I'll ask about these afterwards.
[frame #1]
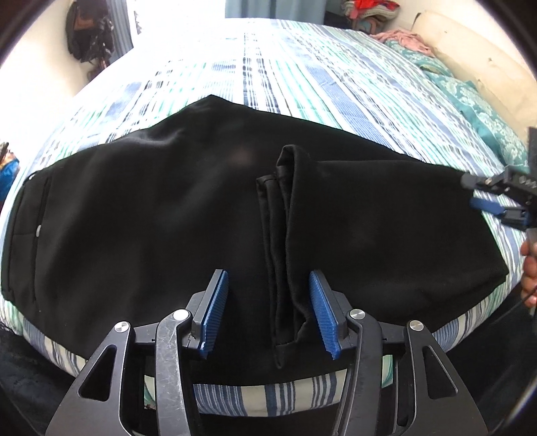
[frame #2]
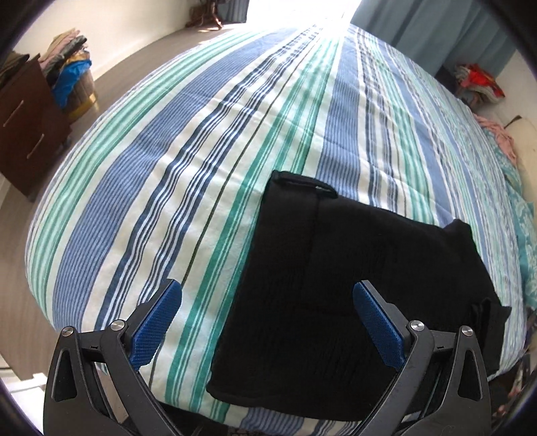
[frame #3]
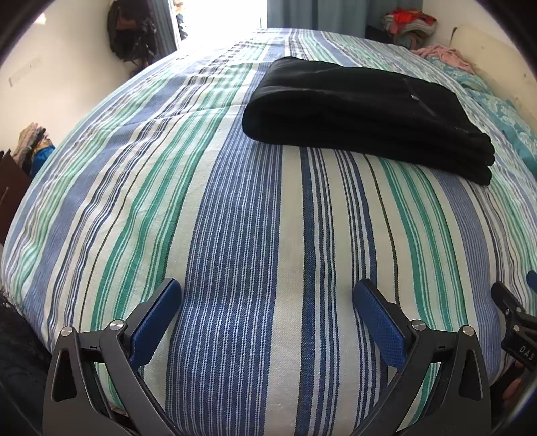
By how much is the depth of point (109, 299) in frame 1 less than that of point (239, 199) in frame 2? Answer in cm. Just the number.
6.1

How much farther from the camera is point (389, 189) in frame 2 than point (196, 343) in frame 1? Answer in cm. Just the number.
14.4

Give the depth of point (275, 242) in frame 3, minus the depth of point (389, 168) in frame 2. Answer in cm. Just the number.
-10.4

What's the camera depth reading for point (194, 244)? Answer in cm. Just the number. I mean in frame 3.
12.4

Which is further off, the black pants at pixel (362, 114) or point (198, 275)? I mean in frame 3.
black pants at pixel (362, 114)

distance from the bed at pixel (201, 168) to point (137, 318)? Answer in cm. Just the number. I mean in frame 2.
12.7

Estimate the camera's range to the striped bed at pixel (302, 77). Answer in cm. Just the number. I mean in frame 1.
33.0

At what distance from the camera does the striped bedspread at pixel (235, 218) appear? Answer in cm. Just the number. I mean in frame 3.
13.2

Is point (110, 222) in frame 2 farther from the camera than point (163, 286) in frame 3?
Yes

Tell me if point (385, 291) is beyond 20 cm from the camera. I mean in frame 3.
No

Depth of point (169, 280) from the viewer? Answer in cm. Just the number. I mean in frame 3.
10.1

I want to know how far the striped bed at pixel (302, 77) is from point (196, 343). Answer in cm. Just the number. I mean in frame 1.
43.7

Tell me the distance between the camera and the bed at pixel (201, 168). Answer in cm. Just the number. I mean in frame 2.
16.1

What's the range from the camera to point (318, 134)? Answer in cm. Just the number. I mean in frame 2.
21.3

